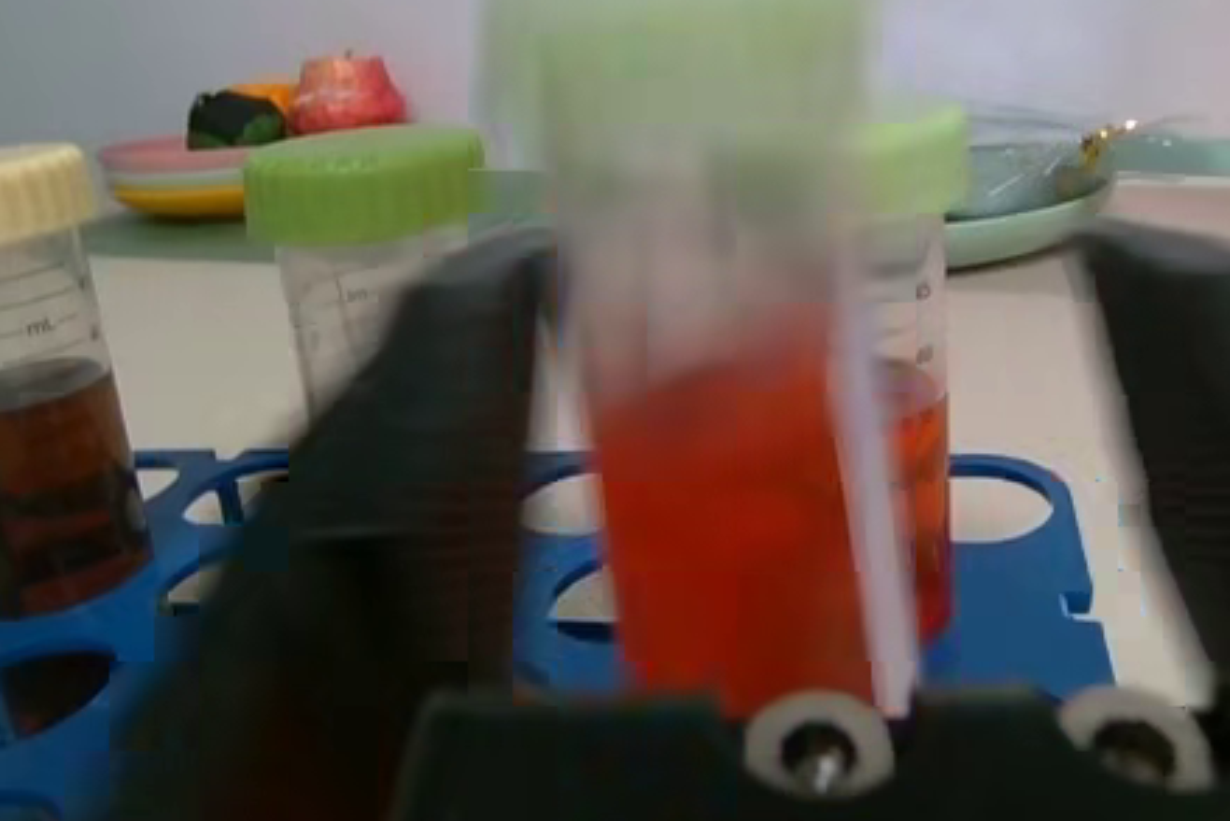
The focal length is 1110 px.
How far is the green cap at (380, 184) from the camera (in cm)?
16.4
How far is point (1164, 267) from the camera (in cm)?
10.0
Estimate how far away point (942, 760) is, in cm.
5.7
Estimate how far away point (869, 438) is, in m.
0.11
